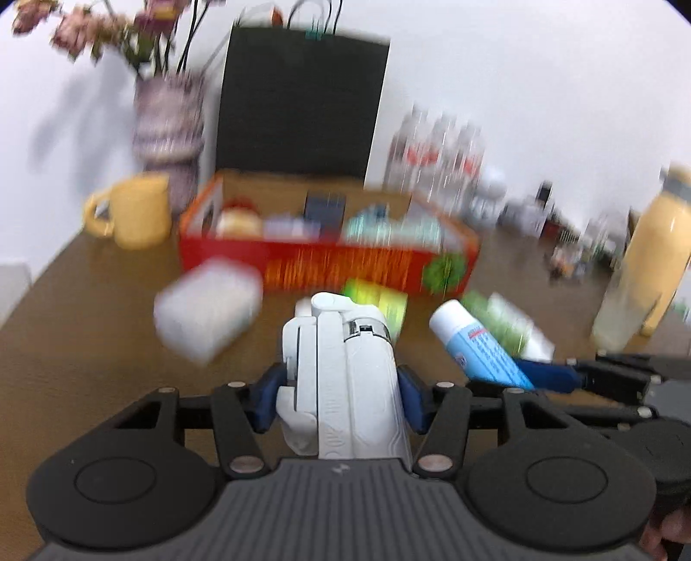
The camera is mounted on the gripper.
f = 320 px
Operator: Tell me the distance from the viewpoint to the spot at <499, 290>.
A) 85.0 centimetres
B) 22.1 centimetres
C) 43.4 centimetres
D) 166.5 centimetres
Robot: C)
Operator: The spot at <306, 157> and the spot at <172, 368>: which is further from the camera?
A) the spot at <306, 157>
B) the spot at <172, 368>
Robot: A)
Operator: If I'm looking through this camera, how far away is the spot at <142, 345>?
A) 70.1 centimetres
B) 49.2 centimetres
C) 24.2 centimetres
D) 34.5 centimetres
Robot: C)
Operator: Can you measure the spot at <445, 270> to the spot at <418, 197>?
A) 33.4 centimetres
B) 20.9 centimetres
Robot: B)
Operator: Which is the far one, the spot at <418, 197> or the spot at <445, 270>?
A) the spot at <445, 270>
B) the spot at <418, 197>
Robot: B)
Operator: Can you tell if the spot at <304, 267> is more than 50 centimetres away from the camera?
A) No
B) Yes
Robot: A)
Operator: What distance separates the spot at <304, 267> from the spot at <499, 290>?
A) 16.0 centimetres
B) 8.8 centimetres
C) 29.0 centimetres
Robot: C)
Operator: how far the spot at <142, 345> from the spot at <172, 368>
A) 6.5 centimetres
B) 4.2 centimetres
C) 2.7 centimetres
D) 1.7 centimetres
Robot: B)
